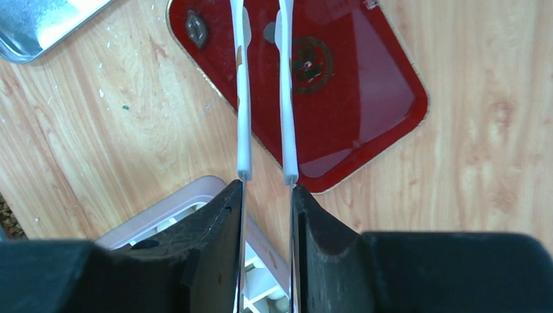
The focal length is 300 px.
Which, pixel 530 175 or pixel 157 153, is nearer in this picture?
pixel 157 153

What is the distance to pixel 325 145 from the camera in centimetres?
33.1

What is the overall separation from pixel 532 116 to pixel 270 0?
1.068 ft

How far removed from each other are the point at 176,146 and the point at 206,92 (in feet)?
0.217

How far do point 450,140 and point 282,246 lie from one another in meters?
0.235

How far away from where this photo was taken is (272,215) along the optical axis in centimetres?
35.8

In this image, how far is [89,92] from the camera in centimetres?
29.1

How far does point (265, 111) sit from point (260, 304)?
222 mm

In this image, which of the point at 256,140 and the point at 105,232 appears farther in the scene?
the point at 105,232

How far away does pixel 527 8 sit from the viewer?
0.301 metres

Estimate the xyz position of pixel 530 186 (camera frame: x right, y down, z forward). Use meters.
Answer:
(0.322, 0.039, 0.378)

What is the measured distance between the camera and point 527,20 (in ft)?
1.000

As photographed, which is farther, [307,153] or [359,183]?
[359,183]

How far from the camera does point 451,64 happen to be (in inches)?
12.37

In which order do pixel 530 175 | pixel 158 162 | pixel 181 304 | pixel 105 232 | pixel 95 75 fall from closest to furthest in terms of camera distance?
1. pixel 181 304
2. pixel 95 75
3. pixel 158 162
4. pixel 105 232
5. pixel 530 175

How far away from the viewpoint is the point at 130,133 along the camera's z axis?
0.309 m

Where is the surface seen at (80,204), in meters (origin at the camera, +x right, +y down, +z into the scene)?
(-0.213, 0.052, 0.331)

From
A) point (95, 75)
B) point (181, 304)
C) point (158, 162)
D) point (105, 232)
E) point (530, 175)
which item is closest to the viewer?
point (181, 304)

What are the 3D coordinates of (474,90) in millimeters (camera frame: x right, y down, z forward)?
(217, -72, 326)

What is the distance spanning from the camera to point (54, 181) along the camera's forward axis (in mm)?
319

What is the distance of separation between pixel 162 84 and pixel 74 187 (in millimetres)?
149

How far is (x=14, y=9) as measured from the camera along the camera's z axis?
26.0cm

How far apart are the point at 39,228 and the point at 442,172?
466mm
